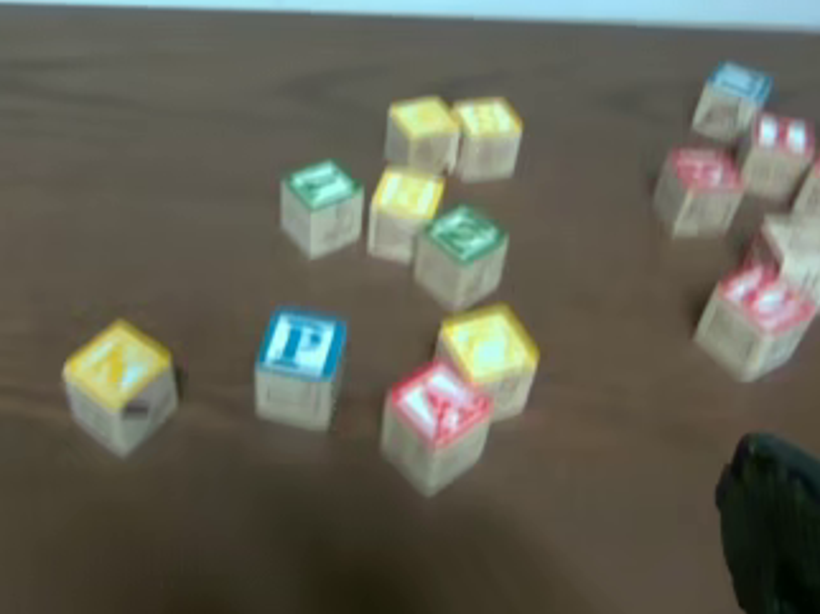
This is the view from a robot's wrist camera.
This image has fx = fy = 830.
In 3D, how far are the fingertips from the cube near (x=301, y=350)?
About 22.5cm

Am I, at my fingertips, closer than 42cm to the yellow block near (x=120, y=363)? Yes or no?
Yes

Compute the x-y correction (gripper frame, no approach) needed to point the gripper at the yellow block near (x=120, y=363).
Left 7.4cm, then down 12.4cm

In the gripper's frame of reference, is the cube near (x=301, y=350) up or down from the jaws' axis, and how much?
Down 12.3cm

